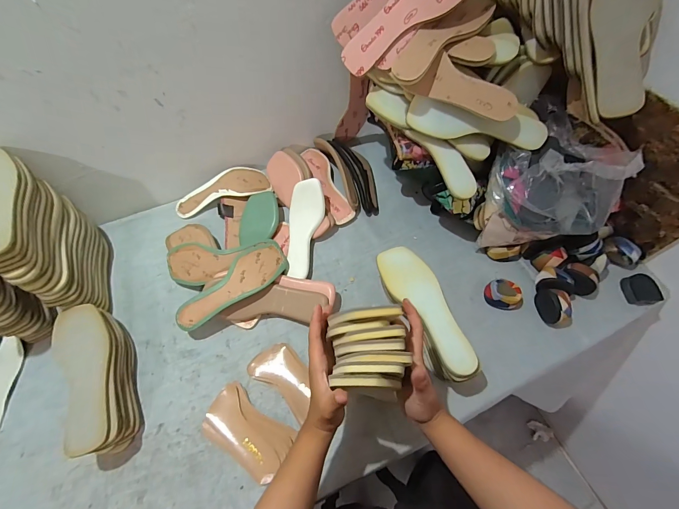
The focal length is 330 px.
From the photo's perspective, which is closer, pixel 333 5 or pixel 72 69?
pixel 72 69

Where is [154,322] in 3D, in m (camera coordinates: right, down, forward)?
(-0.367, 0.135, 0.649)

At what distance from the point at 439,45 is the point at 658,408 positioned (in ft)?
3.178

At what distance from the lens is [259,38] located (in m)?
0.598

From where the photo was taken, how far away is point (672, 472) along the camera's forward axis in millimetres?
798

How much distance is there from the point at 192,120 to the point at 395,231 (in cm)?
48.5

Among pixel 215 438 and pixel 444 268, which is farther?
pixel 444 268

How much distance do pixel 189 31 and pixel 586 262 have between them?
83.2cm

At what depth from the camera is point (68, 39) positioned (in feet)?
1.579

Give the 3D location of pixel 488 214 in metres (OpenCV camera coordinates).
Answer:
(0.288, -0.079, 0.634)

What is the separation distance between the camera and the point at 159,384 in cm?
58.2

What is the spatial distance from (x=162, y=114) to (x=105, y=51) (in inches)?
5.25

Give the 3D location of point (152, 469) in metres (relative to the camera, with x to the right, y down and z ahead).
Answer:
(-0.296, 0.340, 0.518)

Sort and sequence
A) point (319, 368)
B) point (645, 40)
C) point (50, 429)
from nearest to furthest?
point (319, 368)
point (645, 40)
point (50, 429)

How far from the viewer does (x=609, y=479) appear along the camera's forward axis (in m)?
0.995

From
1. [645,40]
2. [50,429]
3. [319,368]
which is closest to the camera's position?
[319,368]

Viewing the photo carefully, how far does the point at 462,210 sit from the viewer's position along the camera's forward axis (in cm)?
63.0

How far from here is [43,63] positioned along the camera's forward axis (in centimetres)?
49.2

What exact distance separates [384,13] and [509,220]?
1.380 feet

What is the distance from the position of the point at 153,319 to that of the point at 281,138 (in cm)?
49.6

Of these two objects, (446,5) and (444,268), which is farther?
(444,268)

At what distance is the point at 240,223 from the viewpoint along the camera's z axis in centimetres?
73.3

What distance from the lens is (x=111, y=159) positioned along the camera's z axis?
2.187ft
